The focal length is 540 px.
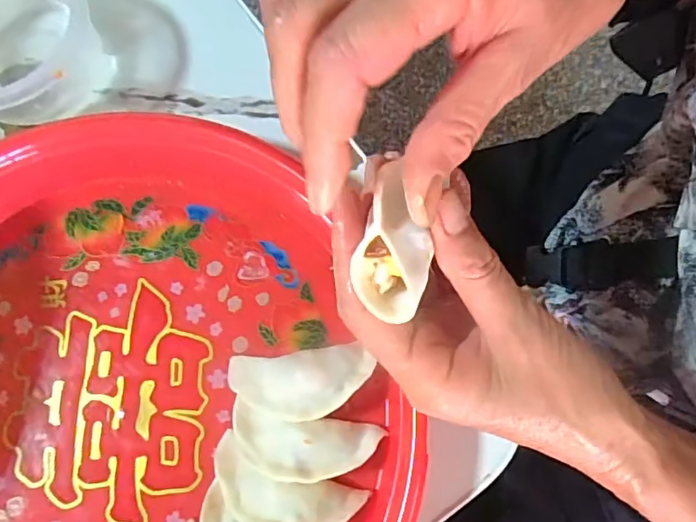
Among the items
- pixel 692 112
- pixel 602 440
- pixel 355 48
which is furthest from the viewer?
pixel 692 112

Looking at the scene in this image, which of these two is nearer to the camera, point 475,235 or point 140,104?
point 475,235

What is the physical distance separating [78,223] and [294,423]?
0.574ft

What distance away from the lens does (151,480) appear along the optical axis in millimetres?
289

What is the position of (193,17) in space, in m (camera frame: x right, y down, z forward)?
(-0.096, -0.154, 0.362)

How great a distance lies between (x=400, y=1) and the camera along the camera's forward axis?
0.15 m

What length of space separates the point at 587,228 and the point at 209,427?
262mm

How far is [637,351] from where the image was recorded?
1.038 ft

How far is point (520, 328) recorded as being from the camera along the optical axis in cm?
18.8

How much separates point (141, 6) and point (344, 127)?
0.894ft

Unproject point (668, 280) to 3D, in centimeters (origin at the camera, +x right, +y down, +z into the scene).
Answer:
(18.3, 1.1, 29.0)

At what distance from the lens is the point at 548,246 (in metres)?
0.37

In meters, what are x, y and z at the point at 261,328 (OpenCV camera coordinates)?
(-0.047, 0.038, 0.304)

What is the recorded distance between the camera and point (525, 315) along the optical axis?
0.19 metres

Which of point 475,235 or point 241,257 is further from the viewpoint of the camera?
point 241,257

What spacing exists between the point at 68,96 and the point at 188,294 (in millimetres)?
149

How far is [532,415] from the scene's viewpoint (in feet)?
0.62

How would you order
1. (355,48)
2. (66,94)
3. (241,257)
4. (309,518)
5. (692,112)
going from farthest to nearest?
1. (66,94)
2. (241,257)
3. (309,518)
4. (692,112)
5. (355,48)

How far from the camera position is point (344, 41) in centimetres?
15.5

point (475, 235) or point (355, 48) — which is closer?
point (355, 48)

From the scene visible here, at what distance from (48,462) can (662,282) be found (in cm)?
35.1

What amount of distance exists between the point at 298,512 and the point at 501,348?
13.8 centimetres

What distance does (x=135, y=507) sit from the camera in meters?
0.29
